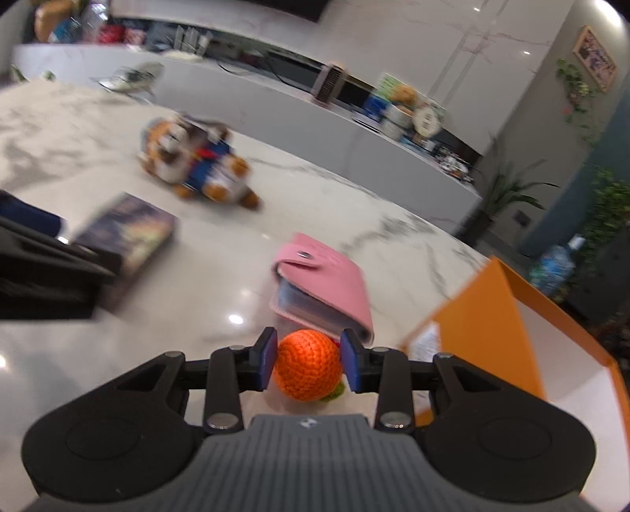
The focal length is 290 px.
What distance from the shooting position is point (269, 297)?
0.222 metres

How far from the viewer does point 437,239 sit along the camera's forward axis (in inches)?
17.15

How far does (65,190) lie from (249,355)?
0.813 ft

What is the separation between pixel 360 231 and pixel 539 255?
234.1cm

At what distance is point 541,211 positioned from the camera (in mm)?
1641

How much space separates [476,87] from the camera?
47.61 inches

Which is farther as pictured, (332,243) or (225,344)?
(332,243)

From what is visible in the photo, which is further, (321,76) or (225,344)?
(321,76)

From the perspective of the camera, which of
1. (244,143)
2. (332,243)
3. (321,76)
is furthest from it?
(321,76)

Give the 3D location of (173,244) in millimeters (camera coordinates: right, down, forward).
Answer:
(-108, -17, 216)

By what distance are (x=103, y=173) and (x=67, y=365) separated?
0.661ft

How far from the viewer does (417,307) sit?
29.2 cm

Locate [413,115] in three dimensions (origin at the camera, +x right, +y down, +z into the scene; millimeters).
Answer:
(527, -764, 1300)

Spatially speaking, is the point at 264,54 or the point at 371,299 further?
the point at 264,54

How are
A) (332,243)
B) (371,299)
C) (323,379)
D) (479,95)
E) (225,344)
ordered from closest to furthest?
(323,379) < (225,344) < (371,299) < (332,243) < (479,95)

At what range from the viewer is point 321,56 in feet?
4.105

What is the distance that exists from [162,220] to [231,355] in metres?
0.141

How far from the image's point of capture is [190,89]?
1.169 metres

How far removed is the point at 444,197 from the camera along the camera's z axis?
1.425m

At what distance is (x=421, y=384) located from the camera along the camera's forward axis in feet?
0.302

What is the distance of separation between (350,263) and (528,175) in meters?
1.971

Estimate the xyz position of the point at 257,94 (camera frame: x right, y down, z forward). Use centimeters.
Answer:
(-24.0, -78.9, 118.4)

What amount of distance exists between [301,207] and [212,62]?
1.380 m
